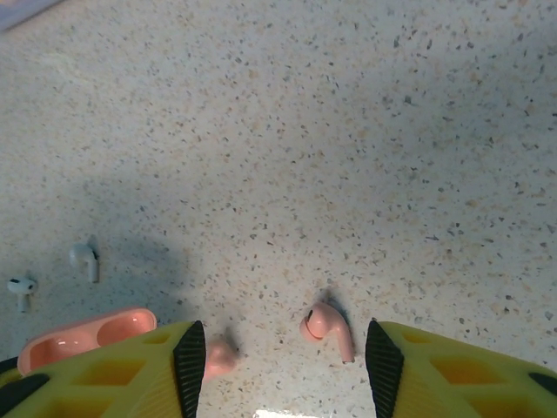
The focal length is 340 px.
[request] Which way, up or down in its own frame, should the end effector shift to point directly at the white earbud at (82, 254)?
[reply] down
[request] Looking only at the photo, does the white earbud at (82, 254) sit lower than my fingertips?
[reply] no
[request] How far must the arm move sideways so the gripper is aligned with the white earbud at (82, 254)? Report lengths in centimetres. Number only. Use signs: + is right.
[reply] -15.4
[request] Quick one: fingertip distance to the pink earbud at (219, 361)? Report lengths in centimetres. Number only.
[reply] 11.3
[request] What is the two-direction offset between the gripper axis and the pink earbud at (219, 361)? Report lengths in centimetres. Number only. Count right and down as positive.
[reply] [-3.5, 8.6]
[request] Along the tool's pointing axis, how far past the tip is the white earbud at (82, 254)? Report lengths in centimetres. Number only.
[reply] 15.0
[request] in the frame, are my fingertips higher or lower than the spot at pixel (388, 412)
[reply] higher
